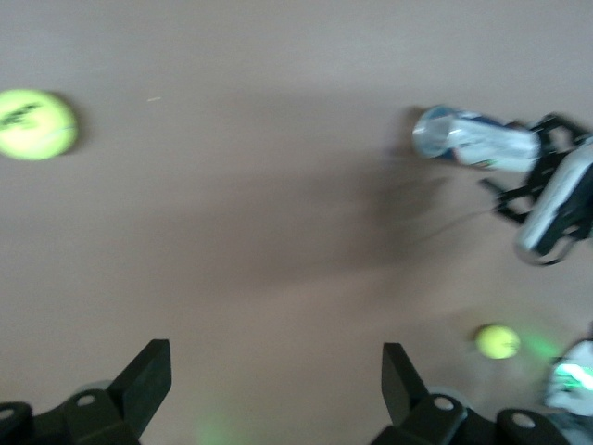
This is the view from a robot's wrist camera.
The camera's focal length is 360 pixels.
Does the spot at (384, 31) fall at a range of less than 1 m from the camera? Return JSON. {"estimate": true}
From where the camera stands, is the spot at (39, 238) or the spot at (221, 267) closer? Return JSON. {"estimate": "spot at (39, 238)"}
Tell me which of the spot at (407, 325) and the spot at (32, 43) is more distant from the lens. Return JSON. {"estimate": "spot at (407, 325)"}
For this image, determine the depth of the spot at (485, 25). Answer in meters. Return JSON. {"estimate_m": 0.520}
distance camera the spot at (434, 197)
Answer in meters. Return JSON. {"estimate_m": 0.602}
